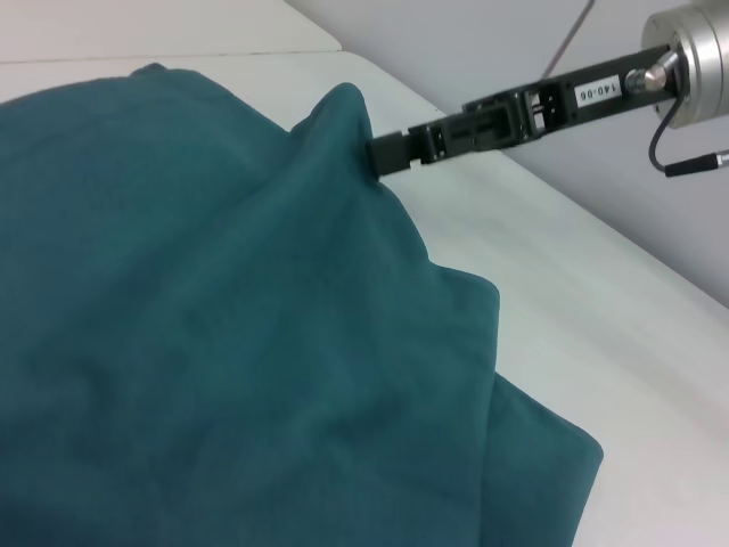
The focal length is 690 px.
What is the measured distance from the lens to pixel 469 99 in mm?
708

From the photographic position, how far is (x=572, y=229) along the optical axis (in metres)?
0.611

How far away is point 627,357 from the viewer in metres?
0.459

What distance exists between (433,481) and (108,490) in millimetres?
115

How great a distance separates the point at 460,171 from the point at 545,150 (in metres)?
0.139

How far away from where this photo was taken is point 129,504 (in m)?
0.203

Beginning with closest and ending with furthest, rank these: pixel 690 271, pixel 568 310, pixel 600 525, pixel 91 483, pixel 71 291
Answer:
pixel 91 483, pixel 71 291, pixel 600 525, pixel 568 310, pixel 690 271

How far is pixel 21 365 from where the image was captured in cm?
22.1

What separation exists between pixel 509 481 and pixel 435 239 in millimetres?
212

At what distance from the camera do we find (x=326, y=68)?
2.114 feet

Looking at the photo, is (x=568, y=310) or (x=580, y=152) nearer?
(x=568, y=310)

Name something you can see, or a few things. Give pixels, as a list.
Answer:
- shirt (227, 319)

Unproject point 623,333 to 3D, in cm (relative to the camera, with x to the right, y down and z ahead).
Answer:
(18.6, 3.8, 48.8)

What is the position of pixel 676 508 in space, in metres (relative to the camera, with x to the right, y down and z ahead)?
(0.158, 0.115, 0.348)

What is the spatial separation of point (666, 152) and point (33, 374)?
58.8 centimetres

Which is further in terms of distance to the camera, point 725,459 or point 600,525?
point 725,459

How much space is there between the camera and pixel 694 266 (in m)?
0.660

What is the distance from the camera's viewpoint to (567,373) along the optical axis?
40.5 cm
